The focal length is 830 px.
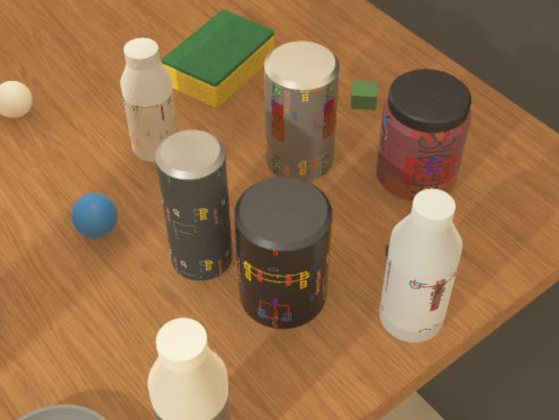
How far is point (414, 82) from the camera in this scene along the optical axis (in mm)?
731

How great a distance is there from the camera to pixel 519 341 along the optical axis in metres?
1.31

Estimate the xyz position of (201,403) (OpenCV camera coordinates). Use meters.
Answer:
(-0.048, 0.119, 0.516)

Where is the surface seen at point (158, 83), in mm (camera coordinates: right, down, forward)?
(-109, -113, 750)

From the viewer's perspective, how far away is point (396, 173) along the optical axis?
2.473 ft

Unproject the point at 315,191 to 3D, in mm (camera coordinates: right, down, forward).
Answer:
(28, -14, 636)

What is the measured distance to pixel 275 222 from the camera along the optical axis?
24.24 inches

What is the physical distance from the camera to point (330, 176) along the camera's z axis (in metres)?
0.80

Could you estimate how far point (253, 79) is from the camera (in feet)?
2.94

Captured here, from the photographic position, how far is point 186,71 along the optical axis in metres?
0.85

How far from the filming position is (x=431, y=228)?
58.6 cm

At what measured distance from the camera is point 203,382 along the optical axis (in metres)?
0.51
